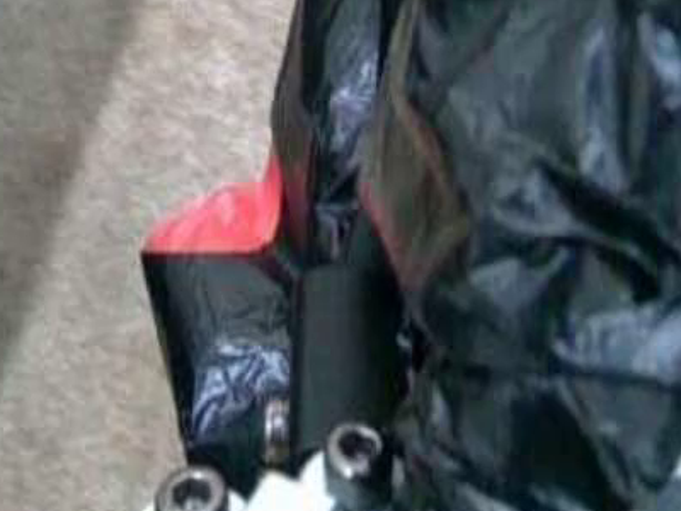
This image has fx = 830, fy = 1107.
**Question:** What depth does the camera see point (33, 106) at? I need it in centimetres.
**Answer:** Estimated at 53.2 centimetres.

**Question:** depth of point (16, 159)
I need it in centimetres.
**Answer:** Roughly 51.1 centimetres.

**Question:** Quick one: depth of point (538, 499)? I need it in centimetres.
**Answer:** Close to 7.0 centimetres.

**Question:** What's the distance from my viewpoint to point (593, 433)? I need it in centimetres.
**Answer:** Roughly 6.6 centimetres from the viewpoint.

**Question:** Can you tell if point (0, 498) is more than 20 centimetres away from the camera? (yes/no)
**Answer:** yes

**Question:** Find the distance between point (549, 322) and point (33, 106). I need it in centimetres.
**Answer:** Around 51.7 centimetres, point to point.

